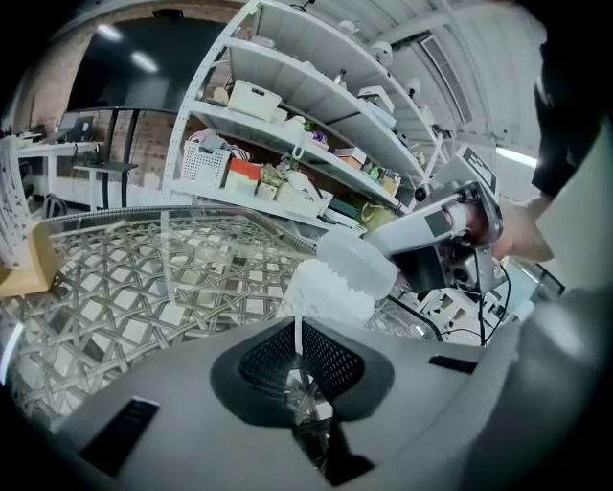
- Find the distance between pixel (342, 188) and the camera.
- Roughly 164.5 cm from the viewpoint.
- what is distance of pixel (351, 136) to the camera
- About 117.6 cm.
- how far away is pixel (177, 223) from the camera in this shot
- About 23.7 cm from the camera.
- Compare the depth of pixel (204, 162) and pixel (239, 279); which is closer to the camera?
- Looks like pixel (239, 279).
- Which object has the greater depth, pixel (276, 199) or pixel (406, 166)?
- The more distant is pixel (406, 166).
- Straight-line distance, pixel (204, 162) to pixel (276, 199)?
- It comes to 50.9 cm.
